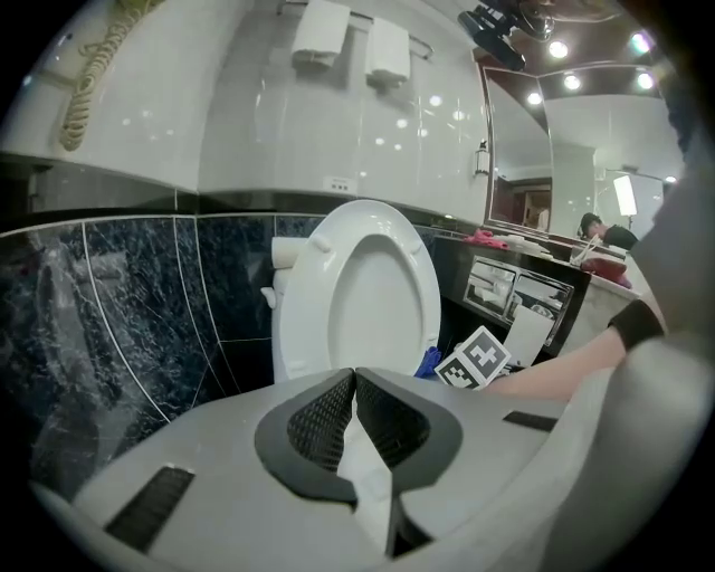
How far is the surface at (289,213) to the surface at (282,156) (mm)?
161
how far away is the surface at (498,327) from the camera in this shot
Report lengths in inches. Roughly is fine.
18
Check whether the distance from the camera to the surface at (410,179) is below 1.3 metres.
Yes.
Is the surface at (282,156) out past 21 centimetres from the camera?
Yes.
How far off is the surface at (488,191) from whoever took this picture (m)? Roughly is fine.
0.67
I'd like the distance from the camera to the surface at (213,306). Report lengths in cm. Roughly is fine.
43
